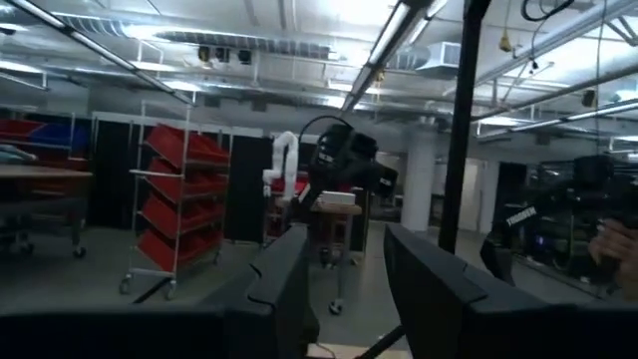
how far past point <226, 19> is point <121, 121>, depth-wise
0.77 metres
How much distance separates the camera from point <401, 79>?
5.07 metres
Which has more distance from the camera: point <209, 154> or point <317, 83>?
point <317, 83>
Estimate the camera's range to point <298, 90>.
5.15 metres
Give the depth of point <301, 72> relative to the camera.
5.00 metres
